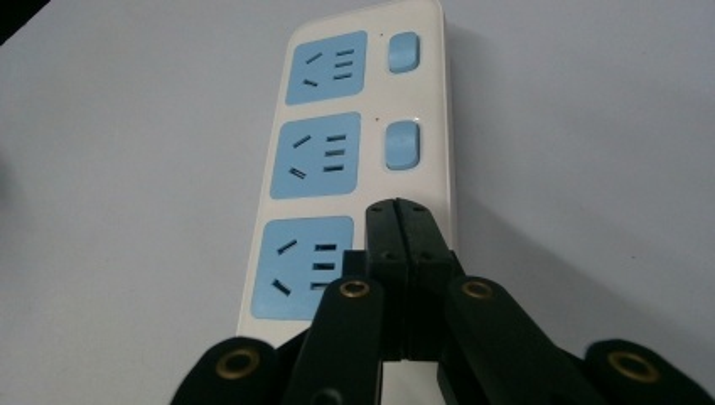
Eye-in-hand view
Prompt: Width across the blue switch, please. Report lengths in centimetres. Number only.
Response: 1.2

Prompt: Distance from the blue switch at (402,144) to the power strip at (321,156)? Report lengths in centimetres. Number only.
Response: 3.1

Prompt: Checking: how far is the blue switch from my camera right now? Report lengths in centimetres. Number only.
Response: 12.6

